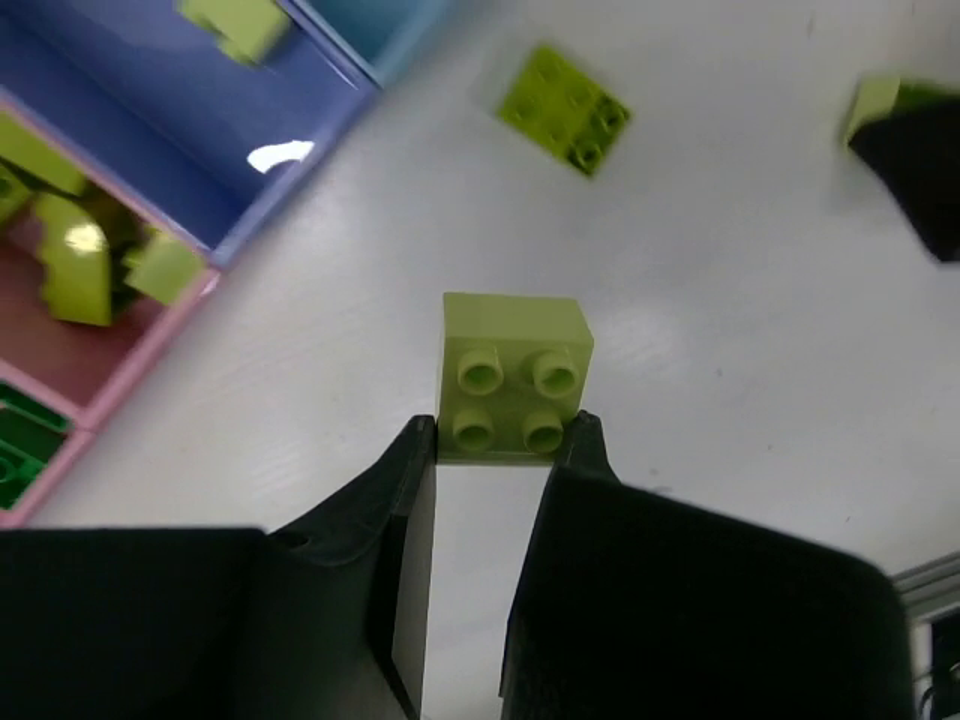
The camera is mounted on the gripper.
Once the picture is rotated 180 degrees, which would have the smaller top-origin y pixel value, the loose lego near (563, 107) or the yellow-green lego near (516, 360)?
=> The yellow-green lego
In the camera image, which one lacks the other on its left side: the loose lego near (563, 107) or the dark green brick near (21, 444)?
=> The dark green brick
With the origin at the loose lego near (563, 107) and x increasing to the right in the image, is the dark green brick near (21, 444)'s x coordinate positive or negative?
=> Negative
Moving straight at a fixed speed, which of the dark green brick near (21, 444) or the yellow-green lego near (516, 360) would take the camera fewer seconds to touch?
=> The yellow-green lego
